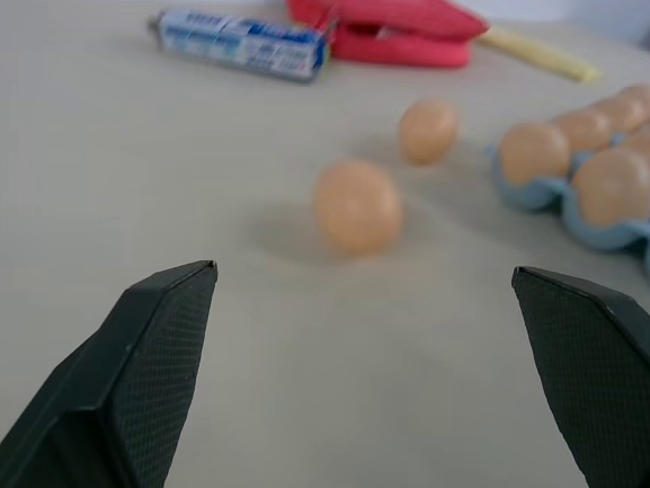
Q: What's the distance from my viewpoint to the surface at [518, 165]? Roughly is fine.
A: 25 cm.
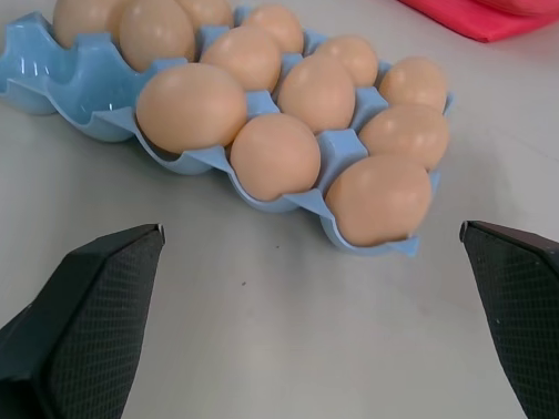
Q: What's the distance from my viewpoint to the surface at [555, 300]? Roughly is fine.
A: 7 cm.
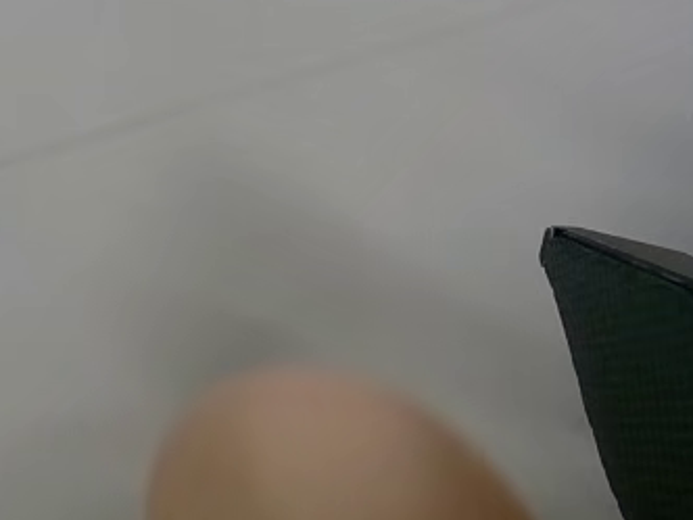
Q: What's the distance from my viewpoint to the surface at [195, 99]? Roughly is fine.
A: 17 cm.
